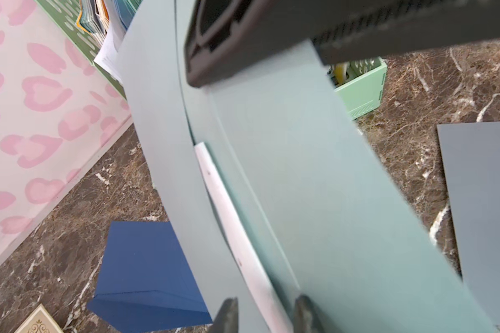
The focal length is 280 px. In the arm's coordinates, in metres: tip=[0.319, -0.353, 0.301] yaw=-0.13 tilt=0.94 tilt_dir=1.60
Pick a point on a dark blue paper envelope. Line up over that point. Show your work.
Dark blue paper envelope: at (147, 296)
Going straight down, the gripper lands at: (316, 302)
Gap right in the picture ≈ -0.242 m
Gap up in the picture ≈ 0.008 m
Picture right, in the arm's axes = (cos(yaw), sin(yaw)) = (cos(-0.13), sin(-0.13)) = (0.992, -0.130)
Picture up, in the arm's axes = (-sin(yaw), cos(yaw)) = (0.130, 0.992)
Move = gap right × picture right + gap up × picture up = -0.242 × (0.992, -0.130) + 0.008 × (0.130, 0.992) = (-0.239, 0.039) m
Target = tip + move = (0.319, -0.353) + (-0.239, 0.039) = (0.080, -0.314) m
Distance to move = √((-0.239)² + 0.039²) = 0.242 m
Lined up already (within 0.02 m)? 0.242 ≥ 0.02, so no
